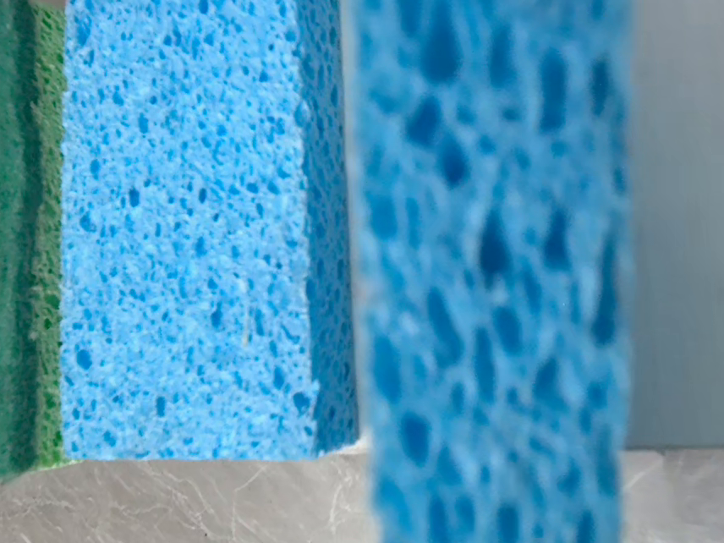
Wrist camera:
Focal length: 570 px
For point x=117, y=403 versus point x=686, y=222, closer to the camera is point x=686, y=222.
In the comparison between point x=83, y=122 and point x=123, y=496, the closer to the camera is point x=83, y=122.
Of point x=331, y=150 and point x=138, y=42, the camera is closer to point x=331, y=150.
